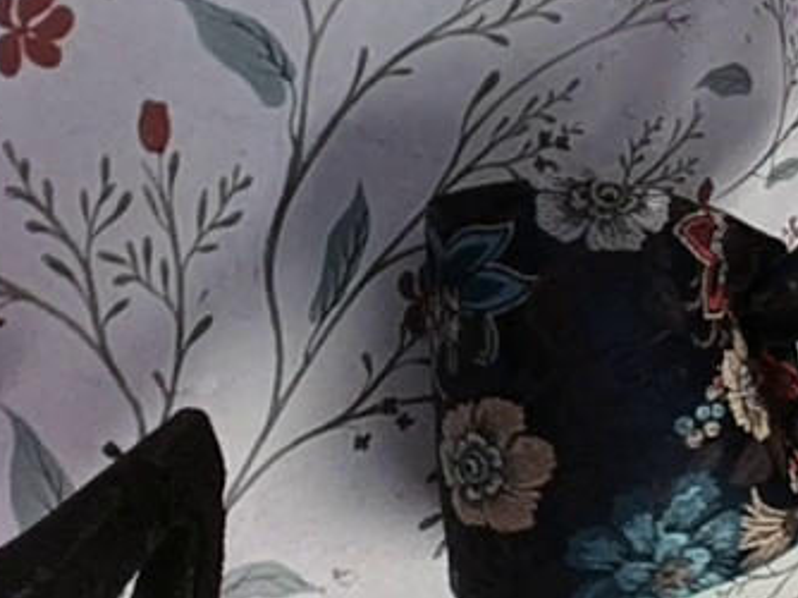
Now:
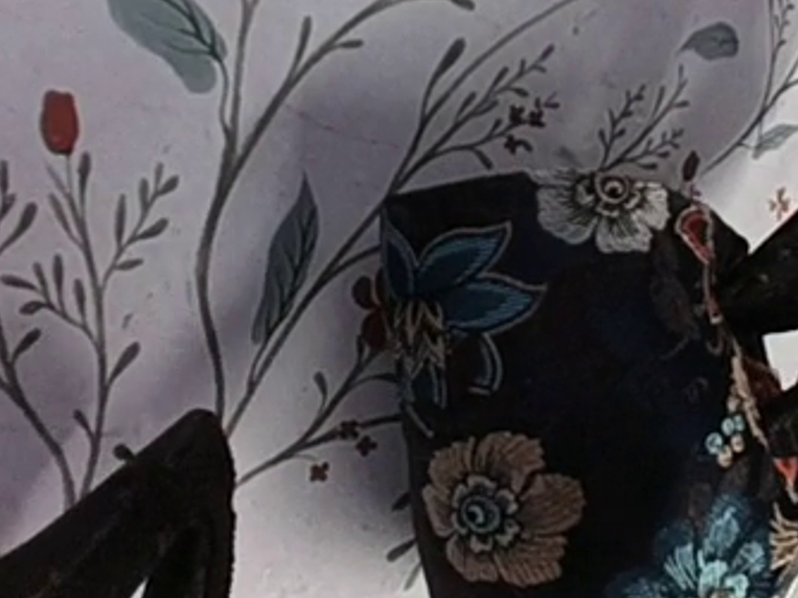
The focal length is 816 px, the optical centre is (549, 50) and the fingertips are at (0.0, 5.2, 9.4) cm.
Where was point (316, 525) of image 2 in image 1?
[358, 490]
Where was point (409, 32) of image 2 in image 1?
[452, 63]
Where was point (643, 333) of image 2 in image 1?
[627, 322]
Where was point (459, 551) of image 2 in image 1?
[460, 499]
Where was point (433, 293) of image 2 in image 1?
[453, 279]
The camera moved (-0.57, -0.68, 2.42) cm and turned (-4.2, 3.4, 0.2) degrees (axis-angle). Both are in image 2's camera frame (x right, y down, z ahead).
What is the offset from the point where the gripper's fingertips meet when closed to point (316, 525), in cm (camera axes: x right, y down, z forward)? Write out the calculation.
Match in image 1: (358, 490)
Lens distortion: too large to triangulate
Estimated depth ≈ 12.6 cm
Right of the camera ≈ -4.2 cm
Down from the camera ≈ 8.5 cm
From the fingertips = (right, down, depth) − fingertips = (-4.2, 8.5, 12.6) − (0.0, 5.2, 9.4) = (-4.2, 3.3, 3.2) cm
Is that point where the fingertips would close? no
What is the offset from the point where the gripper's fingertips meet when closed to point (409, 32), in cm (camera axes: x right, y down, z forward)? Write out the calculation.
Match in image 1: (452, 63)
Lens distortion: small
Without the rotation = (452, 63) rotated by (4.2, -3.4, -0.2) degrees = (402, 3)
Disparity in y = 3 − 32 = -29 px
Pixels from centre = 3 − 50 = -47 px
Depth = (focal length × move down − pixels from centre × move ahead) ÷ disparity = (816 × (-0.68) − (-47) × 2.42) ÷ (-29) = (-554.88 − (-113.74)) ÷ (-29) = -441.14 ÷ (-29) = 15.2 cm
Right of the camera = (x − centre x) × depth ÷ focal length = (409 − 549) × 15.2 ÷ 816 = -2.6 cm
Down from the camera = (y − centre y) × depth ÷ focal length = (32 − 50) × 15.2 ÷ 816 = -0.3 cm
From the fingertips = (right, down, depth) − fingertips = (-2.6, -0.3, 15.2) − (0.0, 5.2, 9.4) = (-2.6, -5.5, 5.8) cm
Is that point where the fingertips would close? no
